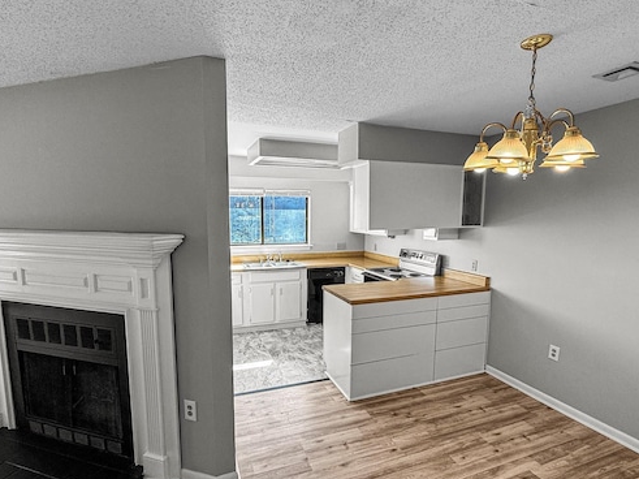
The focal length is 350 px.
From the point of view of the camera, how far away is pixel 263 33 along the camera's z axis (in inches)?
64.4

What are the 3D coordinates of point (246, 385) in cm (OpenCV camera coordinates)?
(-72, 145, 334)

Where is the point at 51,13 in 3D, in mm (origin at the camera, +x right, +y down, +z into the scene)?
(-1102, -922, 1464)

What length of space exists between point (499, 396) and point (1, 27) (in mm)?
4265

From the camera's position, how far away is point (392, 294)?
3.29 m

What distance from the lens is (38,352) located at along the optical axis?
2355 millimetres

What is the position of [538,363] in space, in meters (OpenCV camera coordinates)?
(2.03, 1.16, 3.19)

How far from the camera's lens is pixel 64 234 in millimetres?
2029

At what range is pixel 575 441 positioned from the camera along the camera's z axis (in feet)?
8.48

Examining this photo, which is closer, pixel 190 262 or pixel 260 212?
pixel 190 262

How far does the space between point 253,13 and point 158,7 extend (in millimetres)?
370

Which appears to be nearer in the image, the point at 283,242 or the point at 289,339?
the point at 289,339

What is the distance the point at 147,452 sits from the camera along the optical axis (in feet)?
6.93

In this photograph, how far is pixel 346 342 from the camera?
317 cm

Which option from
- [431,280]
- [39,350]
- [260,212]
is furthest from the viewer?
[260,212]

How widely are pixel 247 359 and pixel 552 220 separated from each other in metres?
3.39

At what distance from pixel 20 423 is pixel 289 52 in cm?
316

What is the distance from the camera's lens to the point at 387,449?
247cm

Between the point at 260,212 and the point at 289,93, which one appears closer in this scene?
the point at 289,93

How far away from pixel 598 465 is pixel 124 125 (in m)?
3.80

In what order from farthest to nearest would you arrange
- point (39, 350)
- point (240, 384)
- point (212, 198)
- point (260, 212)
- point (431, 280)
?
point (260, 212)
point (431, 280)
point (240, 384)
point (39, 350)
point (212, 198)

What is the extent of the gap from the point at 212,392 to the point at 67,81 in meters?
2.11

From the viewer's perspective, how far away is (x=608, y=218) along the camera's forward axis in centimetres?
269
